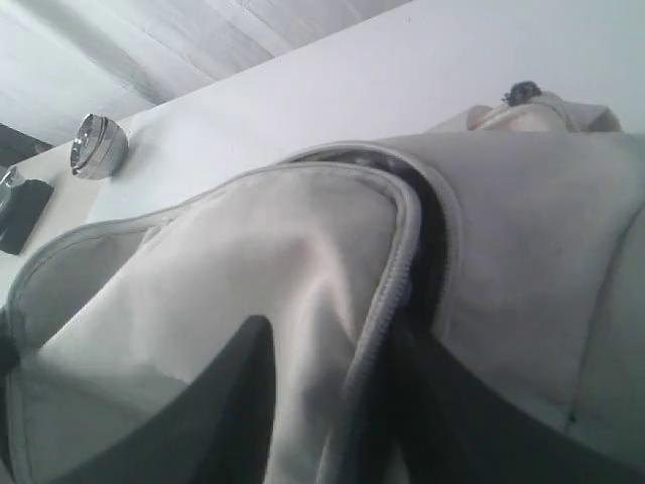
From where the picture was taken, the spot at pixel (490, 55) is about 45 centimetres away.
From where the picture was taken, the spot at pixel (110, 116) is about 142 centimetres away.
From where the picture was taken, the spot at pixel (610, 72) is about 36 centimetres away.
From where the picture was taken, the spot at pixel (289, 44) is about 86 centimetres away.
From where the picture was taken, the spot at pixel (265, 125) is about 69 centimetres away.
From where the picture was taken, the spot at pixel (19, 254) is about 137 centimetres away.
